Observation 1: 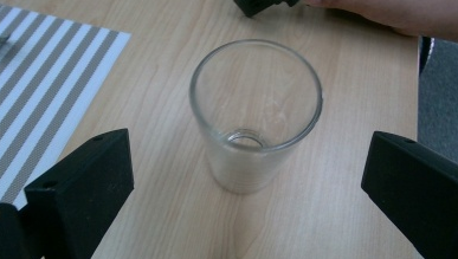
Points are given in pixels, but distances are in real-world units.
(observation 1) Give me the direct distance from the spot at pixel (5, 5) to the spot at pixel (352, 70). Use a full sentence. In the real scene, the spot at pixel (5, 5) and the spot at pixel (352, 70) are separated by 39.8 centimeters, point to point.
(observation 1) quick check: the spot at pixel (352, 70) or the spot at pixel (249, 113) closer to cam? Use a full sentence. Looking at the spot at pixel (352, 70) and the spot at pixel (249, 113), the camera sits closer to the spot at pixel (249, 113).
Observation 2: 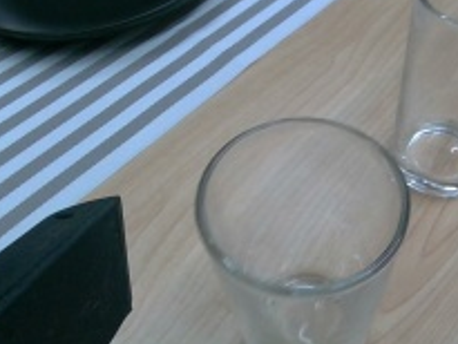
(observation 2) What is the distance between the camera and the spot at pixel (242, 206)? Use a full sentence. The distance from the camera to the spot at pixel (242, 206) is 17.5 centimeters.
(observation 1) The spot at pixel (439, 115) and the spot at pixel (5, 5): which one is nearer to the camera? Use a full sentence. When the spot at pixel (439, 115) and the spot at pixel (5, 5) are compared by distance to the camera, the closer is the spot at pixel (5, 5).
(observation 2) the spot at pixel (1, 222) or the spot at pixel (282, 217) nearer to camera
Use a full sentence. Comparing how far the spot at pixel (1, 222) and the spot at pixel (282, 217) are from the camera, the nearer is the spot at pixel (282, 217).
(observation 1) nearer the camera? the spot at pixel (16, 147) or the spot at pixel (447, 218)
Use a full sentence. Of the spot at pixel (16, 147) and the spot at pixel (447, 218), the one in front from the camera's view is the spot at pixel (447, 218).
